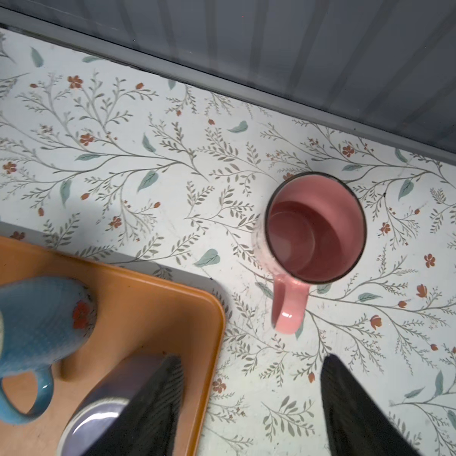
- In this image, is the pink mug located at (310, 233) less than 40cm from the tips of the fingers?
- Yep
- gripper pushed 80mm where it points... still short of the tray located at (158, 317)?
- Yep
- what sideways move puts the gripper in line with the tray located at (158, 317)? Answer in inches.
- The left-right offset of the tray located at (158, 317) with respect to the end effector is 4.1in left.
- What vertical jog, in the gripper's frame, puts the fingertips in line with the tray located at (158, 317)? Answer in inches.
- The up/down move of the end effector in its own frame that lines it up with the tray located at (158, 317) is 5.3in down.
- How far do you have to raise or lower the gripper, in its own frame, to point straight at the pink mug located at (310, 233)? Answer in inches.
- The up/down move of the end effector in its own frame that lines it up with the pink mug located at (310, 233) is 2.6in down.
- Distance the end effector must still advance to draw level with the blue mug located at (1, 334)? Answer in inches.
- Measured along the approach axis, the fingertips are short of the blue mug located at (1, 334) by 2.7in.
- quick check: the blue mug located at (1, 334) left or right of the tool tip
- The blue mug located at (1, 334) lies to the gripper's left.
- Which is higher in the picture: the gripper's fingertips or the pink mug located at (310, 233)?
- In the picture, the pink mug located at (310, 233) appears higher than the gripper's fingertips.
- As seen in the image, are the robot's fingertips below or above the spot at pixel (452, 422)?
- The robot's fingertips appear above the spot at pixel (452, 422) in the image.
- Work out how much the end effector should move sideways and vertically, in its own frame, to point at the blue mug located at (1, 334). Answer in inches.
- In gripper coordinates, pointing the fingers straight at the blue mug located at (1, 334) calls for a shift of 7.0in left and 2.4in down.
